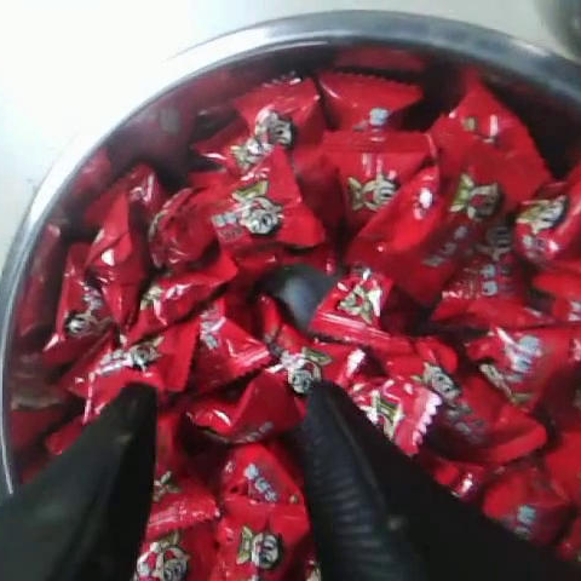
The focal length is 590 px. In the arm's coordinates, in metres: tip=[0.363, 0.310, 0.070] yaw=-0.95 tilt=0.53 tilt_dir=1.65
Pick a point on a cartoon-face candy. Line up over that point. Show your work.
Cartoon-face candy: at (262, 550)
Spot straight below the gripper: (330, 353)
Error right in the image ≈ -0.016 m
Error up in the image ≈ -0.061 m
Image right, in the arm's axes = (cos(yaw), sin(yaw)) = (cos(-0.95), sin(-0.95)) = (0.582, -0.813)
Image up, in the arm's axes = (-sin(yaw), cos(yaw)) = (0.813, 0.582)
Move = error right * image right + error up * image up = -0.016 * (0.582, -0.813) + (-0.061) * (0.813, 0.582) = (-0.059, -0.022) m
Target = tip + move = (0.363, 0.310) + (-0.059, -0.022) = (0.304, 0.288) m
Distance to move = sqrt((-0.059)^2 + (-0.022)^2) = 0.063 m
Lined up to begin with (within 0.02 m)? 0.063 >= 0.02, so no
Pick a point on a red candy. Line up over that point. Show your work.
Red candy: at (361, 102)
Spot straight below the gripper: (330, 353)
Error right in the image ≈ 0.006 m
Error up in the image ≈ 0.075 m
Image right, in the arm's axes = (cos(yaw), sin(yaw)) = (cos(-0.95), sin(-0.95)) = (0.582, -0.813)
Image up, in the arm's axes = (-sin(yaw), cos(yaw)) = (0.813, 0.582)
Move = error right * image right + error up * image up = 0.006 * (0.582, -0.813) + 0.075 * (0.813, 0.582) = (0.064, 0.039) m
Target = tip + move = (0.363, 0.310) + (0.064, 0.039) = (0.427, 0.349) m
Distance to move = sqrt(0.064^2 + 0.039^2) = 0.075 m
Lined up to begin with (within 0.02 m)? 0.075 >= 0.02, so no
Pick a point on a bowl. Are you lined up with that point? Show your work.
Bowl: at (570, 108)
Spot straight below the gripper: (330, 353)
Error right in the image ≈ 0.057 m
Error up in the image ≈ 0.068 m
Image right, in the arm's axes = (cos(yaw), sin(yaw)) = (cos(-0.95), sin(-0.95)) = (0.582, -0.813)
Image up, in the arm's axes = (-sin(yaw), cos(yaw)) = (0.813, 0.582)
Move = error right * image right + error up * image up = 0.057 * (0.582, -0.813) + 0.068 * (0.813, 0.582) = (0.088, -0.007) m
Target = tip + move = (0.363, 0.310) + (0.088, -0.007) = (0.451, 0.303) m
Distance to move = sqrt(0.088^2 + (-0.007)^2) = 0.088 m
Lined up (within 0.02 m)? 0.088 >= 0.02, so no
